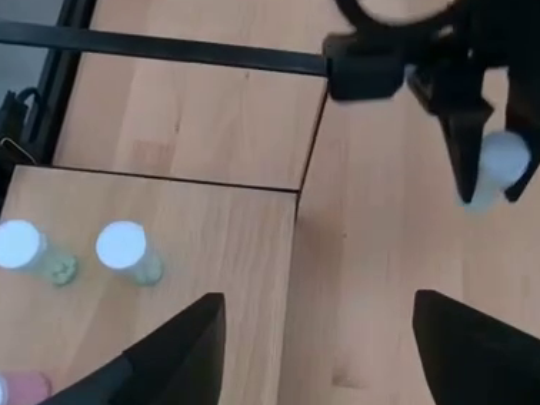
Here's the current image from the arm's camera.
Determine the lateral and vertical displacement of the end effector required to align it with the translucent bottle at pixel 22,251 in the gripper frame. 5.7 in to the left, 1.5 in down.
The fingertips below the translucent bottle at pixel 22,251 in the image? Yes.
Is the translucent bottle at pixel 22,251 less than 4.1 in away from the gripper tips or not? No.
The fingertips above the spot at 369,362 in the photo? Yes.
